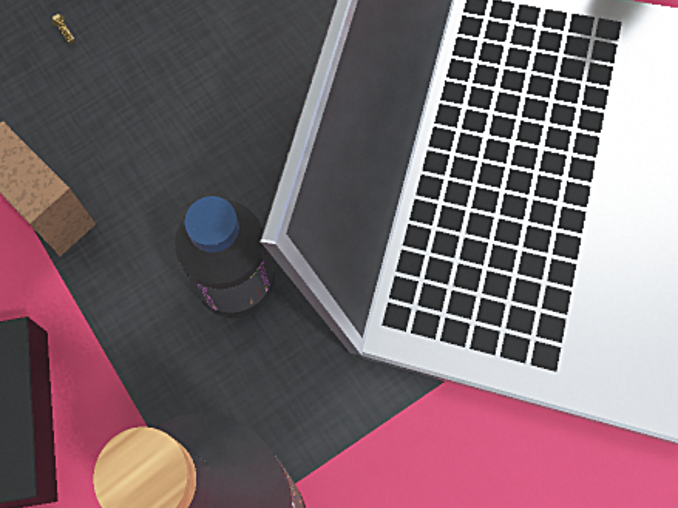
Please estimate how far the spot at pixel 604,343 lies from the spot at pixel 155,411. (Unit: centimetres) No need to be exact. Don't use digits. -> Twenty-nine centimetres.
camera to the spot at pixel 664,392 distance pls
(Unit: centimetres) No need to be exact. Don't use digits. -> Fifty-eight centimetres.
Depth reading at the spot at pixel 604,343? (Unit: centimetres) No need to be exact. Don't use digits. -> Fifty-nine centimetres.
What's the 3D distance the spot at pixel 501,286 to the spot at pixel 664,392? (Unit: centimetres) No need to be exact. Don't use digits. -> Eleven centimetres.
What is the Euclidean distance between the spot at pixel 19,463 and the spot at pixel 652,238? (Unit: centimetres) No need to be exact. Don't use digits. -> Forty-three centimetres.
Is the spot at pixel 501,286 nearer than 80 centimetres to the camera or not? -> Yep.
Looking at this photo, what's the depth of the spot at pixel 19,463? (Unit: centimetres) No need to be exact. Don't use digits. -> Fifty-three centimetres.
